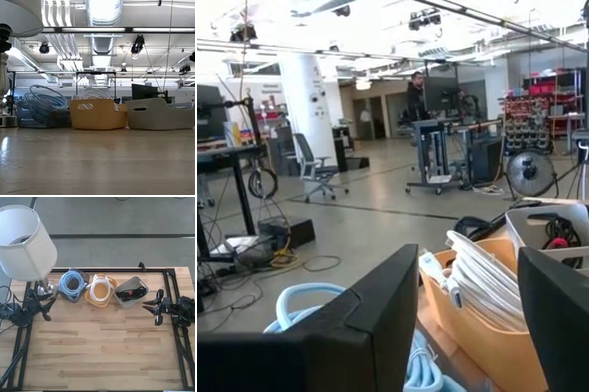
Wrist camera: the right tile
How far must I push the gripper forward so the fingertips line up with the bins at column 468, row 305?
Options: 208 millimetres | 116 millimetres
208 millimetres
